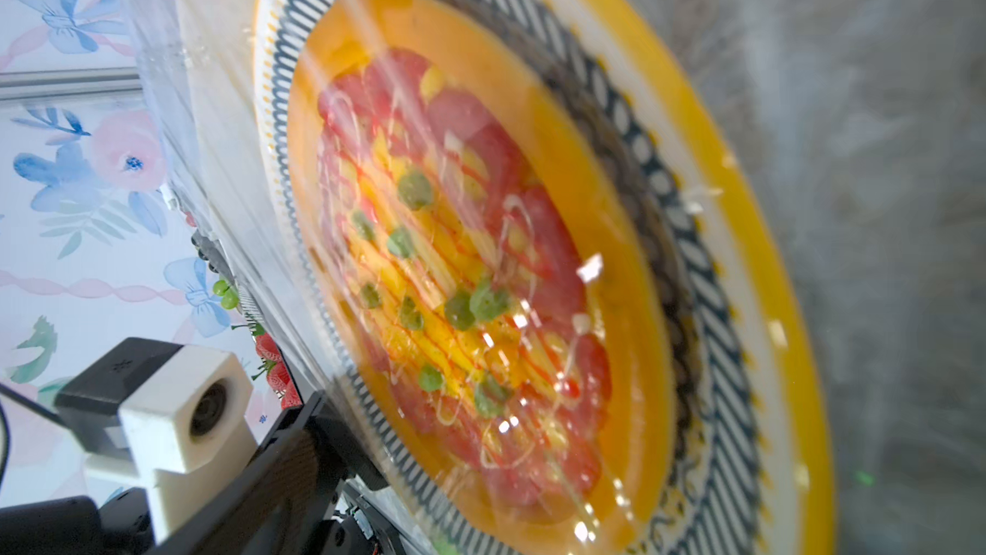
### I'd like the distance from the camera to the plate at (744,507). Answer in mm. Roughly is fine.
It's 66 mm away.

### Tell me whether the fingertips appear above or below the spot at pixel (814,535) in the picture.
In the picture, the fingertips are above the spot at pixel (814,535).

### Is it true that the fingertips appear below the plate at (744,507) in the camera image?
No.

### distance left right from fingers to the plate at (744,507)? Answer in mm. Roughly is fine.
Just about 44 mm to the right.

